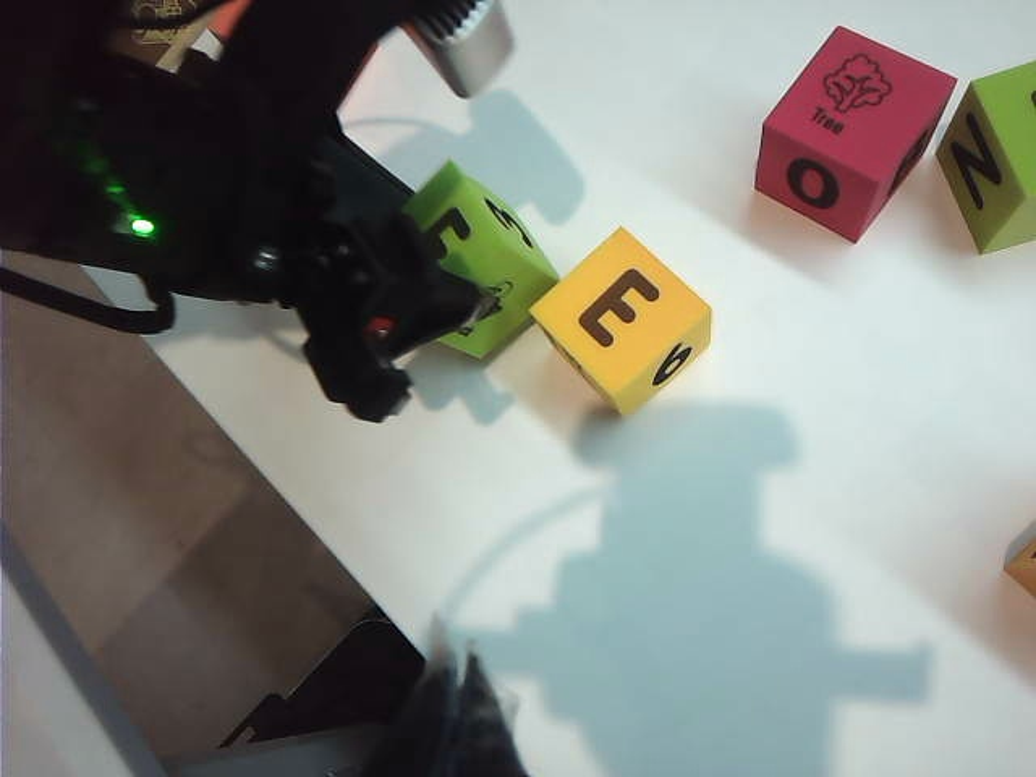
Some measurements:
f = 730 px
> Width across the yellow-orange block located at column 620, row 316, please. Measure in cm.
5.8 centimetres
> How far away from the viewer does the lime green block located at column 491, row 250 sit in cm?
28.2 centimetres
